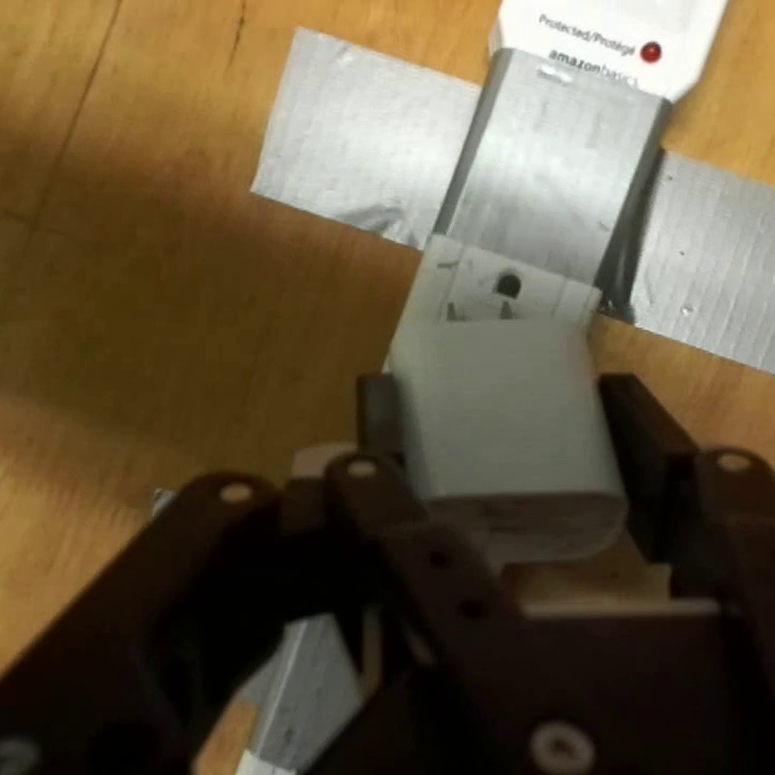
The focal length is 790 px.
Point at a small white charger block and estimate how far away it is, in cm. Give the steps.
Position in the image: (507, 410)
Endpoints: (490, 320), (528, 561)
Size in the image = √((528 - 490)² + (561 - 320)²) = 244 px
True size ≈ 5.1 cm
Depth = focal length × true size / size in the image = 790 × 5.1 / 244 = 16.5 cm
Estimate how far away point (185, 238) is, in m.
0.22
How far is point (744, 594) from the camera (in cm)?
8.7
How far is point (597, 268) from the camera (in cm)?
18.7
